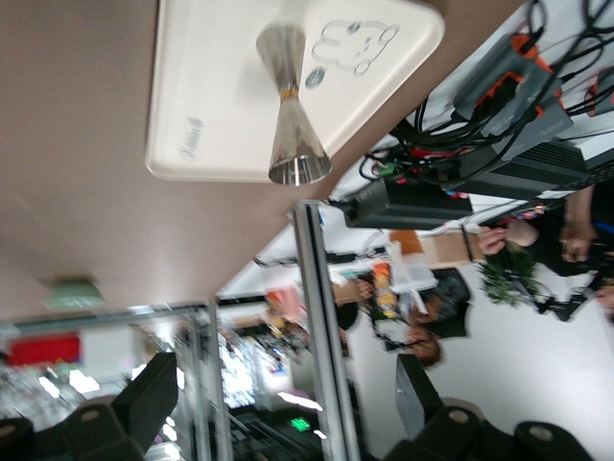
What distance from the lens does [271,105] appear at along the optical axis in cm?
38.1

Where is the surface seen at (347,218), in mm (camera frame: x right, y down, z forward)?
(72, -31, 708)

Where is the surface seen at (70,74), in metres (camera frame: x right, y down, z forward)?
(-0.196, -0.131, 0.302)

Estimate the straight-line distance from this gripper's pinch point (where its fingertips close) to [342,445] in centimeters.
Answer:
47.5

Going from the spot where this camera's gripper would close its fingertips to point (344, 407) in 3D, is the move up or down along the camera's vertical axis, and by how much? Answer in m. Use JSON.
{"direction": "down", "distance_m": 0.208}

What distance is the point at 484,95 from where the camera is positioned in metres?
0.399

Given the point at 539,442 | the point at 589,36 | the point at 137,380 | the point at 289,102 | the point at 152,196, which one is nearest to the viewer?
the point at 539,442

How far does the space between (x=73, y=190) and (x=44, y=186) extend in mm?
32

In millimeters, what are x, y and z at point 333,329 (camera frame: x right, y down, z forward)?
(39, 157, 615)

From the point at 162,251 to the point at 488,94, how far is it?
27.86 inches

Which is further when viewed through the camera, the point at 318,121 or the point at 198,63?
the point at 318,121

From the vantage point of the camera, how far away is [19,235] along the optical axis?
2.028 ft

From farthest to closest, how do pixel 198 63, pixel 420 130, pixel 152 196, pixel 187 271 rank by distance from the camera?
pixel 187 271 → pixel 152 196 → pixel 420 130 → pixel 198 63

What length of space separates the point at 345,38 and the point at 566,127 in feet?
0.902

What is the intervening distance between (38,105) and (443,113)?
0.431 metres

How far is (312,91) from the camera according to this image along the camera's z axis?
371mm

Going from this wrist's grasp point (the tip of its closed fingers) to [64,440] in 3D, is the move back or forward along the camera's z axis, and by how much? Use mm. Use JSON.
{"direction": "back", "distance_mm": 66}

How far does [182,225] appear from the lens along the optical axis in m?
0.693

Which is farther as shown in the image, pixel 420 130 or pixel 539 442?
pixel 420 130

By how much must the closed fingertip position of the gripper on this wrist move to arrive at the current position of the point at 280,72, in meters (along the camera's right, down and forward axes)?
(-0.014, -0.194, 0.137)

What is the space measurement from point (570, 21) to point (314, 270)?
0.461 m

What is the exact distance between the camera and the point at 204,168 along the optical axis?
1.607ft

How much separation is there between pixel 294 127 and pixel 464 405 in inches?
8.58

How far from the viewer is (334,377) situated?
0.590 meters

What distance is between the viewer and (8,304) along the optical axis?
44.48 inches

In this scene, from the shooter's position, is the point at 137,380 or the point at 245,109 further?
the point at 245,109

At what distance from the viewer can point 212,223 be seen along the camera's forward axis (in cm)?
70.8
